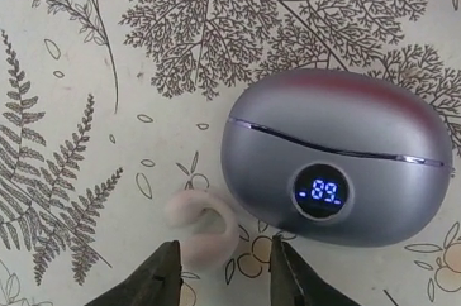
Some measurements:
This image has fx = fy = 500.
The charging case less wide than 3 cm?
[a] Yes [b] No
b
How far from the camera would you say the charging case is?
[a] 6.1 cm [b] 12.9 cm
b
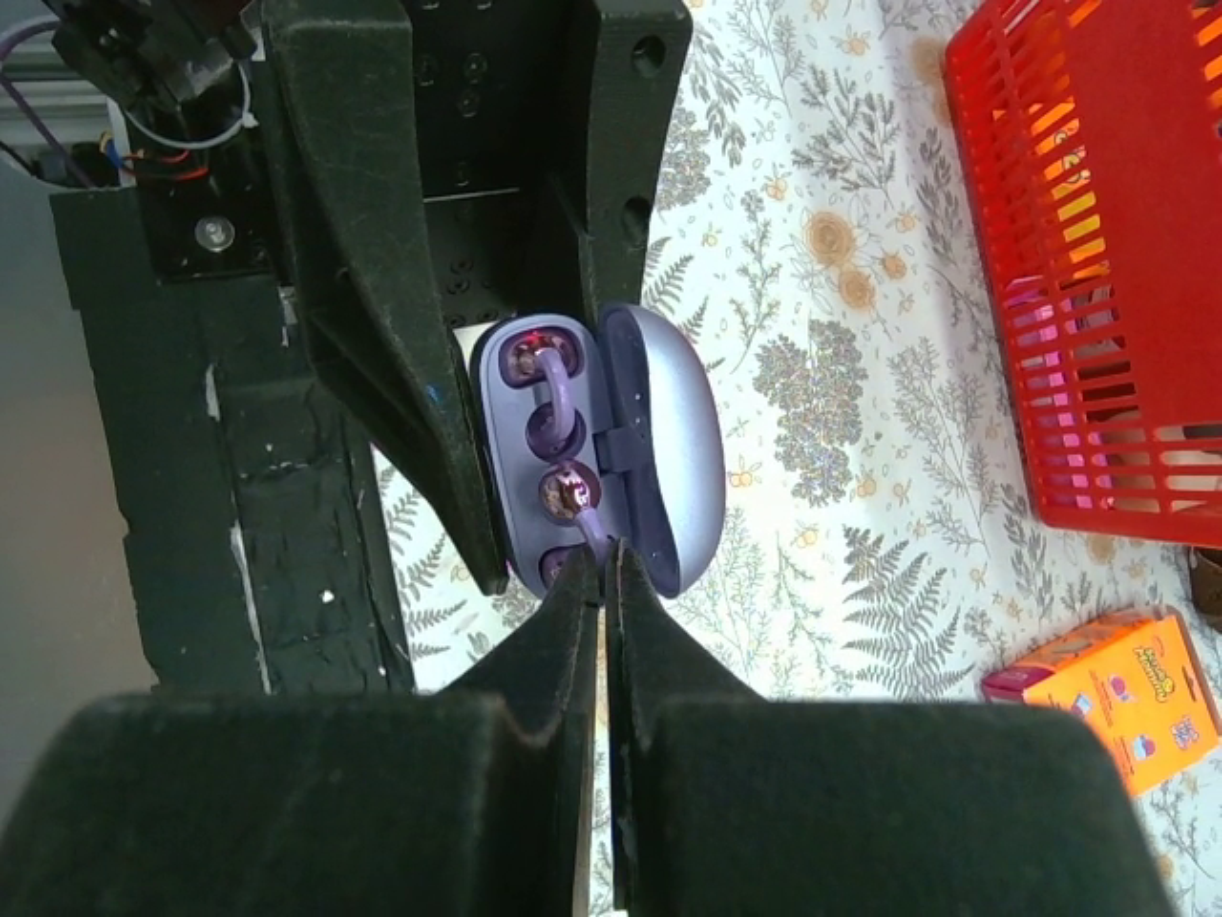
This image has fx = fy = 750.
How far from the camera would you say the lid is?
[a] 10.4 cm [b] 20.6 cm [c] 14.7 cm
c
